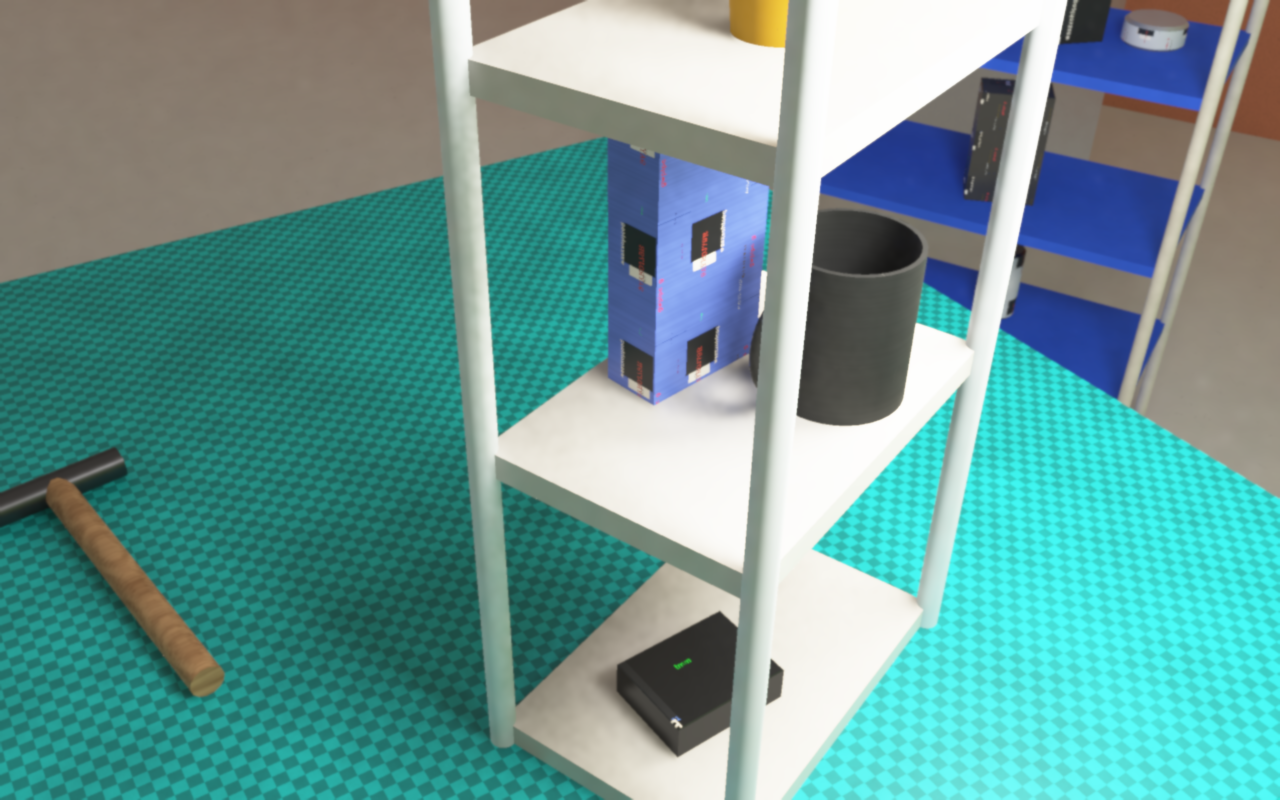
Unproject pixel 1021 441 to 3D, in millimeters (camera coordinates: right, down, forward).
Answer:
(345, 37, 1127)

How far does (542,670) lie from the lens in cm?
89.5

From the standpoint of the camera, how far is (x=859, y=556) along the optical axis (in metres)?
1.00

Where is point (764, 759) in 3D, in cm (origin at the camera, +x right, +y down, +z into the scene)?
(8.1, 23.4, 81.1)

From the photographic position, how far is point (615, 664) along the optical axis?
34.52 inches

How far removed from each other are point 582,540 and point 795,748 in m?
0.27

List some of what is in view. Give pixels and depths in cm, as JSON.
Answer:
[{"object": "box", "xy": [679, 270], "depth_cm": 70.1}, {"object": "hammer", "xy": [114, 559], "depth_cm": 94.7}]

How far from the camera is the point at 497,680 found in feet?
2.62

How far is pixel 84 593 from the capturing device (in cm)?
95.3

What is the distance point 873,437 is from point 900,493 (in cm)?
36.2

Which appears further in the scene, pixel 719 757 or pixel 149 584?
pixel 149 584

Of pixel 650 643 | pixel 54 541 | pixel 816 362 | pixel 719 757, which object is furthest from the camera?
pixel 54 541

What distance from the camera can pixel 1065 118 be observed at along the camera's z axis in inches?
110.82

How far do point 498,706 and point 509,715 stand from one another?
1.3 centimetres

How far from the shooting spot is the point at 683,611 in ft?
3.02

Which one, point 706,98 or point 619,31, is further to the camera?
point 619,31

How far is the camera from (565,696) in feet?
2.80

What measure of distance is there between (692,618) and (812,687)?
104 mm
